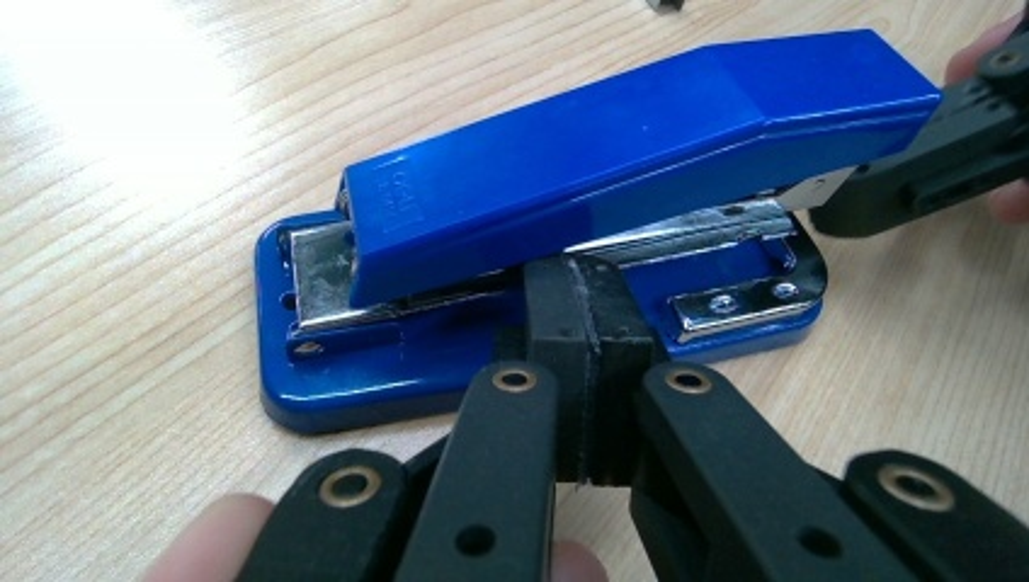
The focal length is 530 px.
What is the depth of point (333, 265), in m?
0.105
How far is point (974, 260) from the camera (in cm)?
16.0
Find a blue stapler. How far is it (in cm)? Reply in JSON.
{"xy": [649, 173], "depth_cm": 8.7}
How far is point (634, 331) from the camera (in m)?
0.074
